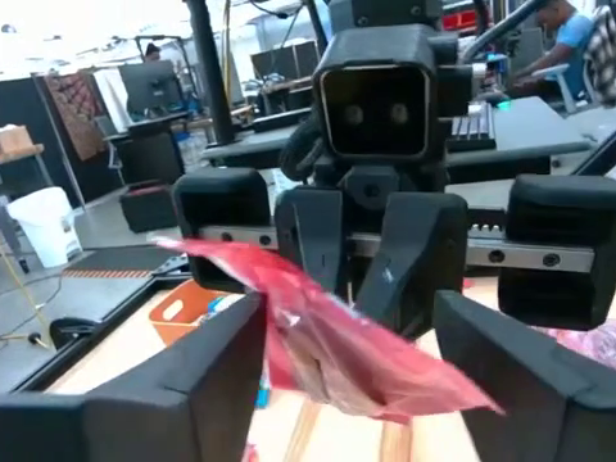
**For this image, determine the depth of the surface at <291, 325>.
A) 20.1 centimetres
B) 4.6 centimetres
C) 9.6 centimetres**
C

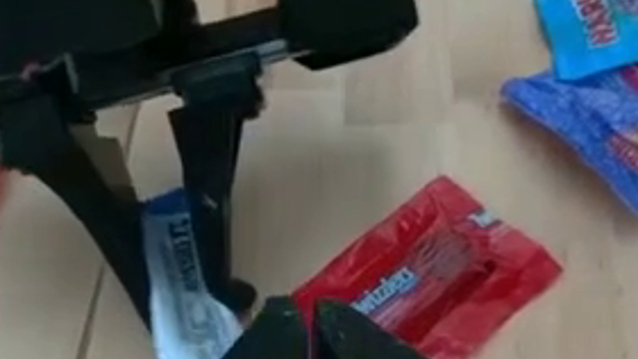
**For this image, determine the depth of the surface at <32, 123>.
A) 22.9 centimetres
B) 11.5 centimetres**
A

